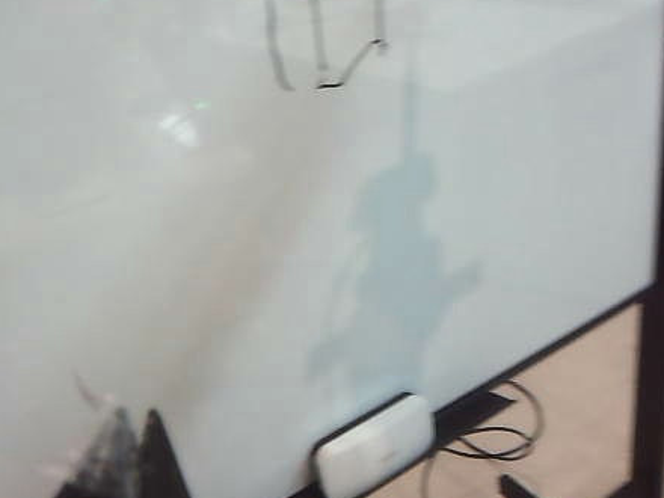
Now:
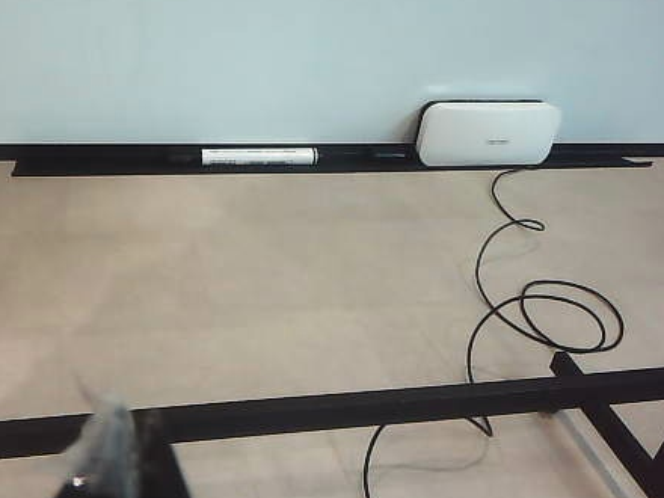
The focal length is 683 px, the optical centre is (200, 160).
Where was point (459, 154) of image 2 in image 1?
[362, 482]
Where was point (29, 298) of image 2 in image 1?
out of view
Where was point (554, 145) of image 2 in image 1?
[435, 416]
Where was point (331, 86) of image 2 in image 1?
[224, 480]
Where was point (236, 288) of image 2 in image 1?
out of view
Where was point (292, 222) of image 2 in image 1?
hidden
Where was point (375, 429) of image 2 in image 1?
out of view
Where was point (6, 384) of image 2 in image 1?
out of view
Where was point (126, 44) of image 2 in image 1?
out of view
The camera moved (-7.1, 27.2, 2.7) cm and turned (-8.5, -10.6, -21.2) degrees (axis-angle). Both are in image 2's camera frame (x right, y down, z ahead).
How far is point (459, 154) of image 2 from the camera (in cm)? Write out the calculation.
Same point in image 1: (362, 482)
Lens distortion: small
Without the rotation = (362, 482) rotated by (8.5, 10.6, 21.2) degrees = (375, 436)
Shift in y = 436 − 154 = 282 px
Pixels from centre = 436 − 160 = 276 px
Depth = (focal length × move down − pixels from centre × move ahead) / shift = (683 × 27.2 − 276 × 2.7) / 282 = (18577.6 − 745.2) / 282 = 17832.4 / 282 = 63.2 cm
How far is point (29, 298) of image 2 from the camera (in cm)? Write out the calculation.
Same point in image 1: out of view, so can't triangulate
Depth ≈ 148.1 cm
